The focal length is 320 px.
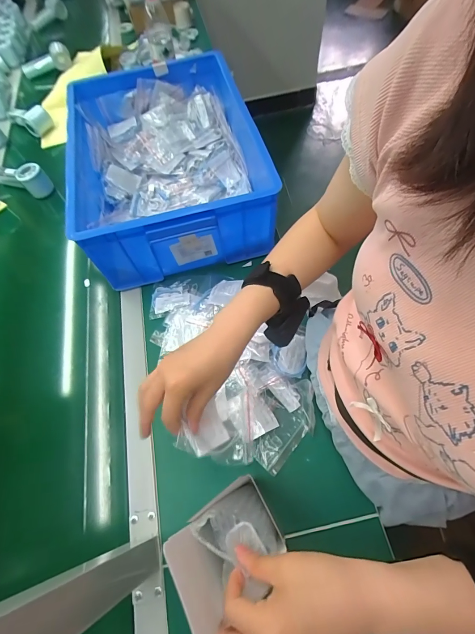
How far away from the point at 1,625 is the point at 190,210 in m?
0.458

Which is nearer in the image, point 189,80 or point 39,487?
point 189,80

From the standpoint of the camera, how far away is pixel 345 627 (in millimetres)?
215

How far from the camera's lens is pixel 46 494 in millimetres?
854

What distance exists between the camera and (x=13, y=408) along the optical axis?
1119 millimetres

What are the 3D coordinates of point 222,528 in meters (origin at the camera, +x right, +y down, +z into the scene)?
(-0.013, 0.187, 0.279)

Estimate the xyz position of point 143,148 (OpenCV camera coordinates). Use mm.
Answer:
(-207, -373, 698)

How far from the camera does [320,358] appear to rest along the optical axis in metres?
0.410

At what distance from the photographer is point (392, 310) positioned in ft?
0.719

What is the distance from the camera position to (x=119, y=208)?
67.8cm

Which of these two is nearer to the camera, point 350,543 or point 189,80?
point 350,543

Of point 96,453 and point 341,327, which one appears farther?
point 96,453

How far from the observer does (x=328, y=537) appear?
1.377 ft

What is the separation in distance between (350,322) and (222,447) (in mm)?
194

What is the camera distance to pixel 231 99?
72.3cm

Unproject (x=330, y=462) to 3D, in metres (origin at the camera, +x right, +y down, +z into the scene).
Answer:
(0.136, 0.213, 0.461)

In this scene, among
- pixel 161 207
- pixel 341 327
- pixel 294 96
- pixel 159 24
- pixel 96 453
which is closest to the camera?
pixel 341 327

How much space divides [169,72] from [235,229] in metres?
0.428

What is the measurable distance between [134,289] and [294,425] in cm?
38.5

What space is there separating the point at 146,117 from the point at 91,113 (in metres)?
0.117

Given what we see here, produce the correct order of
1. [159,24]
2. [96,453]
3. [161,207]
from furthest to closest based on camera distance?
[159,24] > [161,207] > [96,453]

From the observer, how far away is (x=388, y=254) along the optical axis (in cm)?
21.6

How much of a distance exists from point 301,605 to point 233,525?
91 mm
